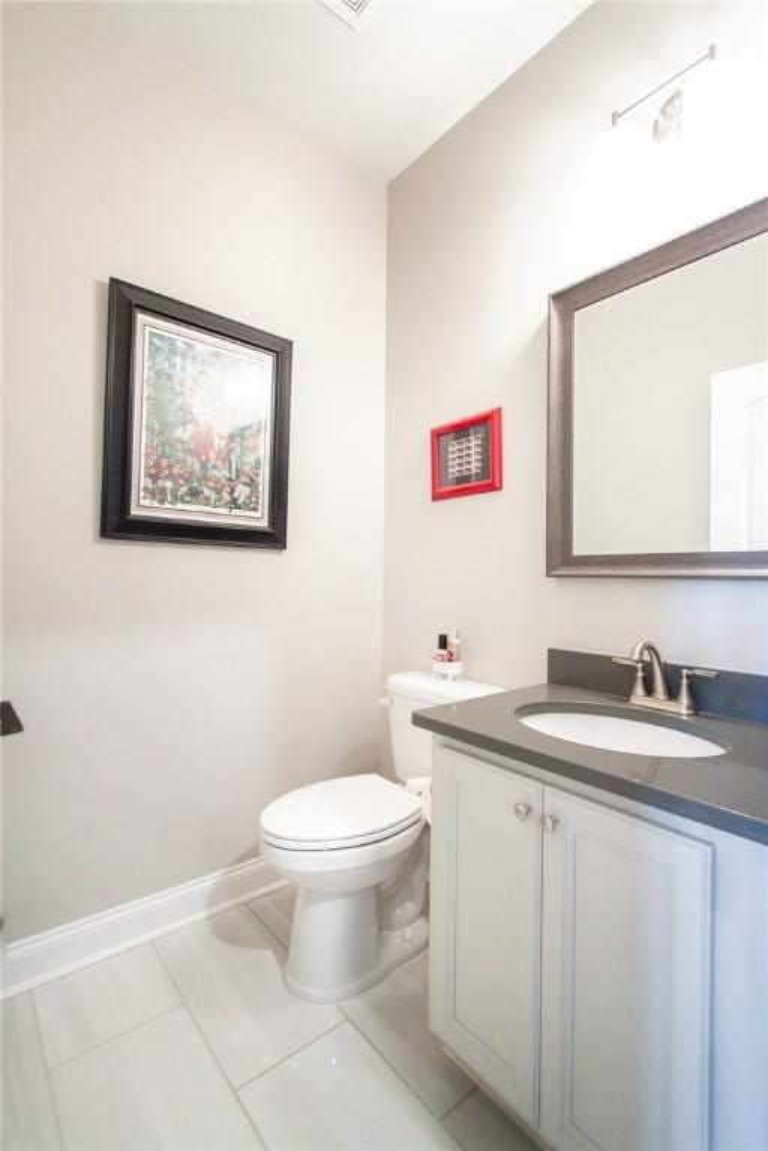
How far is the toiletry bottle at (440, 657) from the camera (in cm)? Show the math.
Opposite edges: (444, 632), (440, 676)
True span ≈ 14.7 cm
Apparent span = √((444 − 440)² + (676 − 632)²) = 44 px
Focal length ≈ 500 px
Depth = focal length × true span / apparent span = 500 × 14.7 / 44 = 167.0 cm
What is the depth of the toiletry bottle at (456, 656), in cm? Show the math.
Opposite edges: (454, 628), (457, 677)
True span ≈ 16.4 cm
Apparent span = √((457 − 454)² + (677 − 628)²) = 49 px
Depth = focal length × true span / apparent span = 500 × 16.4 / 49 = 167.3 cm
